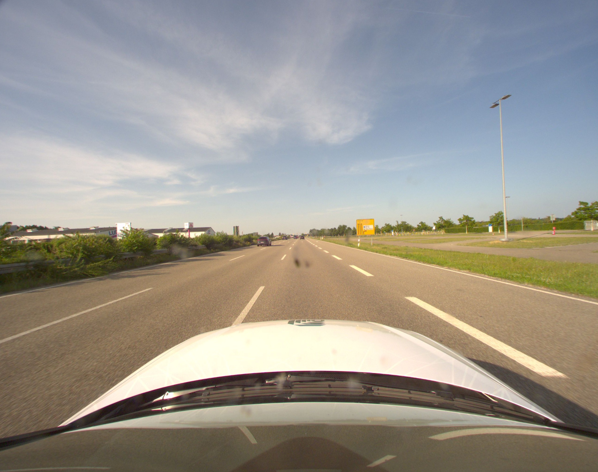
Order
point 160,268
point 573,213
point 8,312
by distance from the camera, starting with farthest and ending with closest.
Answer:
point 573,213 > point 160,268 > point 8,312

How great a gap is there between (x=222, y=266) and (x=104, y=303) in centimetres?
680

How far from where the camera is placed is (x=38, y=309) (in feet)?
16.6

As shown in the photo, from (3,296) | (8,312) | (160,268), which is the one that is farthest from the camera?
(160,268)

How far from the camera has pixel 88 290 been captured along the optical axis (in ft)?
22.8

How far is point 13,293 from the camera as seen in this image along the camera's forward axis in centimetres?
671

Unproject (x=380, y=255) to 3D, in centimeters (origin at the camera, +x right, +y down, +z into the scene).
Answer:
(584, 154, 1691)

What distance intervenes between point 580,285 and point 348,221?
1024 inches

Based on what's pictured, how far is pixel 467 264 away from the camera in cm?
1013

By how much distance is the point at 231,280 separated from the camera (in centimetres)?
802

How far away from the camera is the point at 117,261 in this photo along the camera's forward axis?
38.8 feet

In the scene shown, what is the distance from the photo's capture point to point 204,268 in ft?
37.7

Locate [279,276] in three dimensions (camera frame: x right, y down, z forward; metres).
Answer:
(-0.88, 1.60, 8.54)

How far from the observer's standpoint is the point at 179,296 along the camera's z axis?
19.6ft

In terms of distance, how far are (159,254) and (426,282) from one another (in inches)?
634

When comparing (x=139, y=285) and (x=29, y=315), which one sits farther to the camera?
(x=139, y=285)

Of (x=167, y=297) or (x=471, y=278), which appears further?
(x=471, y=278)

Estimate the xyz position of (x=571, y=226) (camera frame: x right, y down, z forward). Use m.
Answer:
(68.02, -1.95, 56.80)

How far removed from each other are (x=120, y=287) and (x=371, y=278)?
8.33 m

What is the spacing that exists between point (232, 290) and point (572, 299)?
827 cm

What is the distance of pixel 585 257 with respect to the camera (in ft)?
51.6

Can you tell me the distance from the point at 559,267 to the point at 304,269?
9.92 meters
